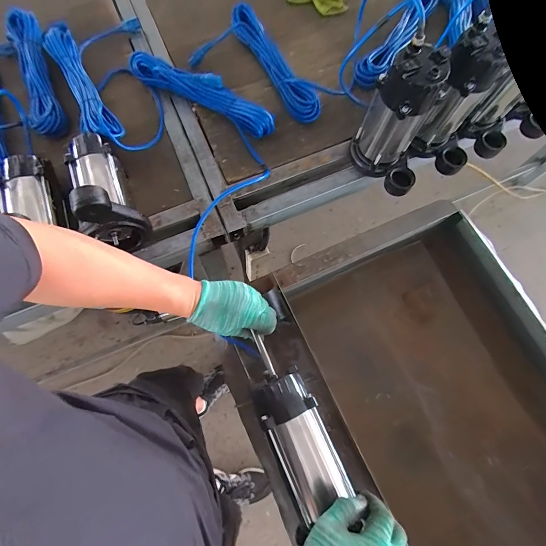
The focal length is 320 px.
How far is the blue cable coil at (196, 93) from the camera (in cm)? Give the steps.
Opposite edges: (130, 56), (275, 126)
True size ~ 37.0 cm
Size in pixels = sqrt((275 - 130)**2 + (126 - 56)**2) = 161 px
Distance = focal length * true size / size in pixels = 320 * 37.0 / 161 = 73.5 cm
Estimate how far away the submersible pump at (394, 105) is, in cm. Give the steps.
Opposite edges: (423, 34), (374, 177)
True size ~ 28.5 cm
Size in pixels = sqrt((423 - 374)**2 + (177 - 34)**2) = 151 px
Distance = focal length * true size / size in pixels = 320 * 28.5 / 151 = 60.4 cm
